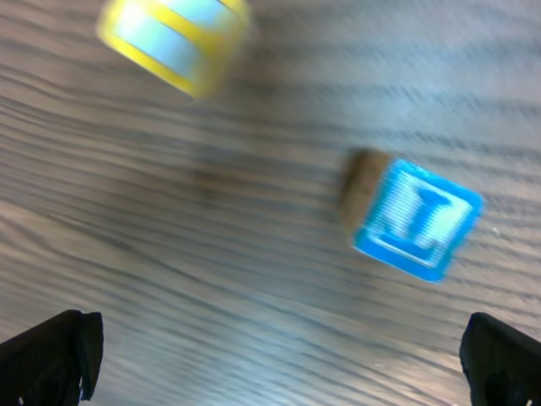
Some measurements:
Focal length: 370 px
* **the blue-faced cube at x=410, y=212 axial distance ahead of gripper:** 2.3cm
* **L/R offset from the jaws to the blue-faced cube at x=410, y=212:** Right: 4.2cm
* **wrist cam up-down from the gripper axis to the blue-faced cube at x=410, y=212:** Up: 2.3cm
